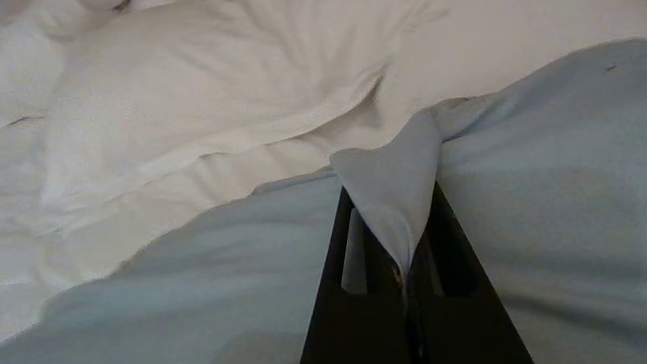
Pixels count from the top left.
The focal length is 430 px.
nearer the camera? pixel (x=257, y=169) or pixel (x=7, y=108) Pixel (x=257, y=169).
How far away does pixel (x=341, y=39) sit from the point where this was shot? Approx. 25.3 inches.
Camera distance of pixel (x=12, y=320)? Approx. 23.8 inches.
Estimate, in the real 3D scene, the distance from pixel (x=61, y=158) to pixel (x=257, y=169). Approx. 13.6 inches.
For this photo, is pixel (x=24, y=80) or pixel (x=61, y=158) closer to the camera? Pixel (x=61, y=158).
From where this photo was taken, how far away is pixel (x=118, y=217)? Approx. 27.9 inches.
Please estimate how far pixel (x=7, y=108) lies from pixel (x=118, y=217). Approx. 19.2 inches.
Judging from the image, how far is pixel (x=12, y=320) from pixel (x=24, y=80)? Approx. 21.8 inches.
